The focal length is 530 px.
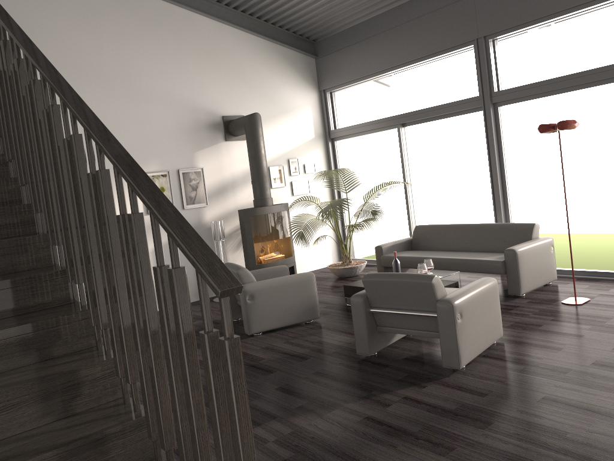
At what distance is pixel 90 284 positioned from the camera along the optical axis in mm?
2352

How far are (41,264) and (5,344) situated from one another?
67 centimetres

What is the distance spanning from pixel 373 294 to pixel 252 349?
1449mm

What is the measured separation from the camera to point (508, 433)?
2935mm

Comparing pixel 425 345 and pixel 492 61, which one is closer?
pixel 425 345

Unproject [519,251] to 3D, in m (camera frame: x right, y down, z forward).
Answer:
(2.27, 0.45, 5.67)

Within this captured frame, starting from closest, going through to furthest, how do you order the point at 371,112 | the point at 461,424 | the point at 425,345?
the point at 461,424 < the point at 425,345 < the point at 371,112

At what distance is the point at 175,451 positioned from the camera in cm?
321

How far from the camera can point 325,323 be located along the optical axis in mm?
5642

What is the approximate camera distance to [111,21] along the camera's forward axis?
7.13 m

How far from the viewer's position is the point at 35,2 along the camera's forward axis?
21.5 feet

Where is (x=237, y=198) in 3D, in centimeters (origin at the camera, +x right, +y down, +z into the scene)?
(-107, -18, 824)

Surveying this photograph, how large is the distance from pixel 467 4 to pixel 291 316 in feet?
15.0

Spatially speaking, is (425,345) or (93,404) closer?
(93,404)

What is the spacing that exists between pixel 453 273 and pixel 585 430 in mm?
2885

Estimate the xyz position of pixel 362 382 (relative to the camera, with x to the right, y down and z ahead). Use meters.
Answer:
(0.41, 1.27, 3.92)

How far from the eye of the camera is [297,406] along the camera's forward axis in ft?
12.0

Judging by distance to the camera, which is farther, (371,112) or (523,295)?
(371,112)

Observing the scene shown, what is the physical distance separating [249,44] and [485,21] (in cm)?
364

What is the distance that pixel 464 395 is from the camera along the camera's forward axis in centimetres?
349

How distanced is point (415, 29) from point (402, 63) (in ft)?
1.73

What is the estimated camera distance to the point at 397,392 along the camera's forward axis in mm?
3658

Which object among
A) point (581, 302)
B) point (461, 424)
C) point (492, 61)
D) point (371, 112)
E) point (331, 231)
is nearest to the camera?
point (461, 424)
